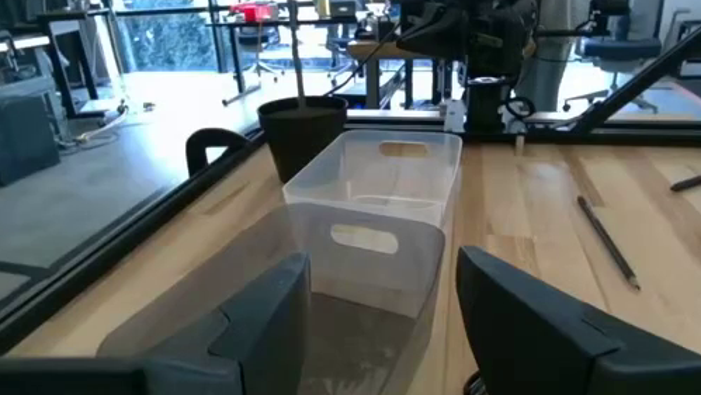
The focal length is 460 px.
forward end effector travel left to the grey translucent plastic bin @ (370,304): 224 mm.
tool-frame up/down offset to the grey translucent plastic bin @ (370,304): 163 mm down.
